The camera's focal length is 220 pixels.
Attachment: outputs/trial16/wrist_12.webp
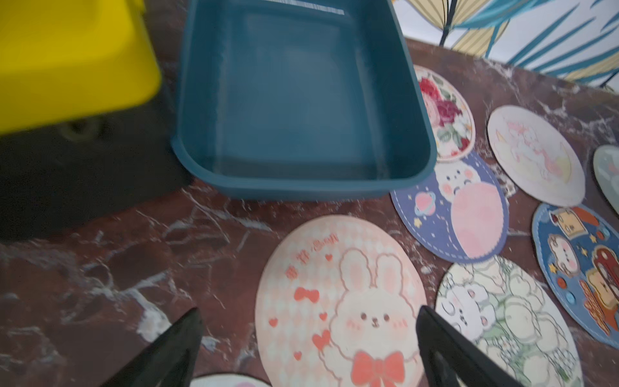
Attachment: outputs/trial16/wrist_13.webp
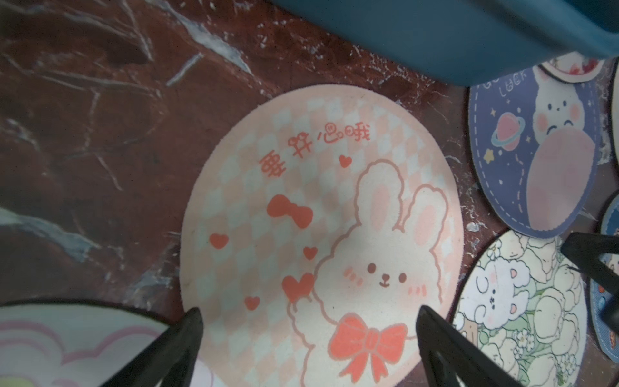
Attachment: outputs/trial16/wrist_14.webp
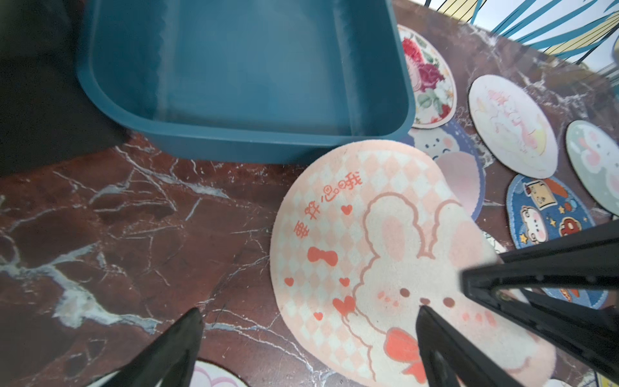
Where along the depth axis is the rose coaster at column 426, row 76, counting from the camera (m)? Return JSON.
{"result_m": 0.325}
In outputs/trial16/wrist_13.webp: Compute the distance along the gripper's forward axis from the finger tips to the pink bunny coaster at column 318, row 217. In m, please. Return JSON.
{"result_m": 0.041}
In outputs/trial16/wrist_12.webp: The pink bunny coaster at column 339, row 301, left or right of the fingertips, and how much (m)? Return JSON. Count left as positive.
{"left_m": -0.030}
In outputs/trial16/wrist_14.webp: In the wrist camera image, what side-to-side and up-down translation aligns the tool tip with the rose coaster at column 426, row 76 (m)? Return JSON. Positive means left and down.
{"left_m": -0.177, "down_m": -0.086}
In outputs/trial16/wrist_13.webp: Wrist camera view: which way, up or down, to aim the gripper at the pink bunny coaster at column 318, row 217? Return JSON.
{"result": "up"}
